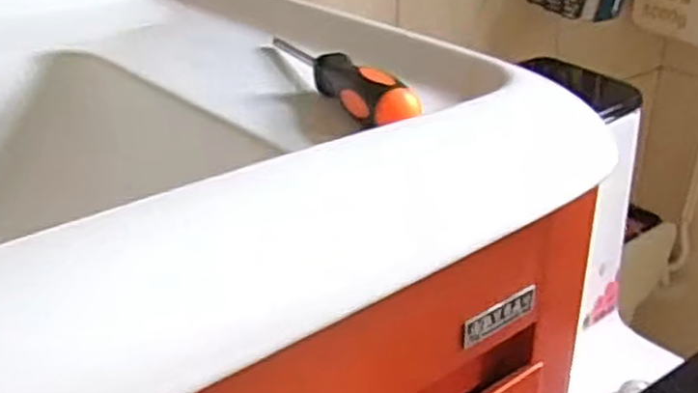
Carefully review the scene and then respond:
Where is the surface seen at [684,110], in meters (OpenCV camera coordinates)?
(0.624, -0.159, 1.332)

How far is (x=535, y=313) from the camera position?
380mm

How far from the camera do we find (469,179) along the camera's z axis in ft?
0.989

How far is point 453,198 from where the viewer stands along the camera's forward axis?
0.294m

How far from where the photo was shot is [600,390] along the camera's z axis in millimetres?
847

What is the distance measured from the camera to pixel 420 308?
31.6 centimetres

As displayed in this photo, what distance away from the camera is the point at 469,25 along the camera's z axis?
0.949 metres

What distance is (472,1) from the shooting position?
0.943 m

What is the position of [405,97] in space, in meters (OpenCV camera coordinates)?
(0.028, -0.046, 0.350)

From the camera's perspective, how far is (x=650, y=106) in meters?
1.405

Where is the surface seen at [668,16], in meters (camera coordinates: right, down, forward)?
(0.489, -0.272, 1.108)

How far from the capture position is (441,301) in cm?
33.0
